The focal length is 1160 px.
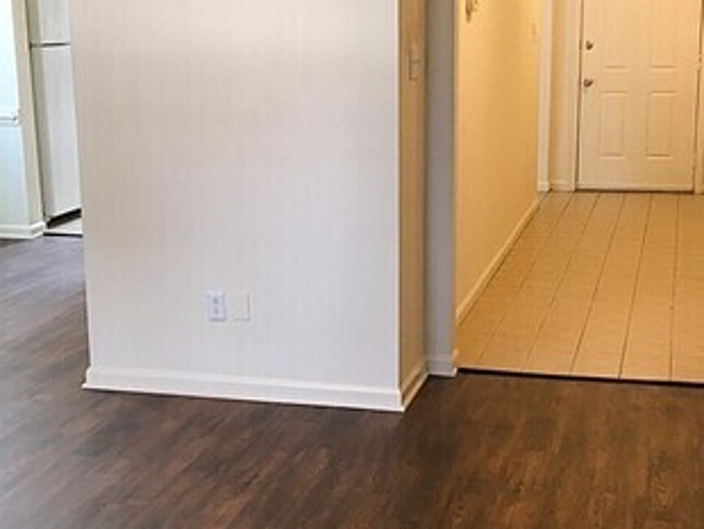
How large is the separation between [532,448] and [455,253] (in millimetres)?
1121

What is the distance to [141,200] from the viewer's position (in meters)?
4.55

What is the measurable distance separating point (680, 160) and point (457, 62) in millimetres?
5201

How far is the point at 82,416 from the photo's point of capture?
441 cm

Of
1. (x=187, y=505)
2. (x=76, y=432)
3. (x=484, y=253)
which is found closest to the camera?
(x=187, y=505)

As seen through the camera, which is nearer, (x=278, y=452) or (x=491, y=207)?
(x=278, y=452)

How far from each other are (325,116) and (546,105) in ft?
17.8

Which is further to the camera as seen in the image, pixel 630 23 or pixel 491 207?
pixel 630 23

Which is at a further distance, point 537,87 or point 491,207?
point 537,87

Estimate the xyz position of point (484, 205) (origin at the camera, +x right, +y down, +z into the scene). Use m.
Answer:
(0.73, -0.32, 6.35)

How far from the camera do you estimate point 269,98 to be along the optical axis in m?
4.32

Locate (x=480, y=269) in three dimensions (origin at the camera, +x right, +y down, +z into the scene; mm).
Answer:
(693, 25, 6223)

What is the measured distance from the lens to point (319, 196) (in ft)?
14.3

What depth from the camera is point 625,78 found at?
9352mm

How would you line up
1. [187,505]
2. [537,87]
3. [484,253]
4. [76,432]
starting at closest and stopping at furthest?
[187,505]
[76,432]
[484,253]
[537,87]

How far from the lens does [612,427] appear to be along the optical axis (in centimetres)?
419

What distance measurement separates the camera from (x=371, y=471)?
3.85m

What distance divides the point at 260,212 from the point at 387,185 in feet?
1.67

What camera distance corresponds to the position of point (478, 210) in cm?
611

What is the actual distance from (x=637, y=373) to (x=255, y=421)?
5.32 feet

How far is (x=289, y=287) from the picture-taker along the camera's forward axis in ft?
14.7

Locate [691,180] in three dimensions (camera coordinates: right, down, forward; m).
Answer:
(2.76, -0.68, 9.35)

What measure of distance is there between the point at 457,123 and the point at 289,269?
97 centimetres
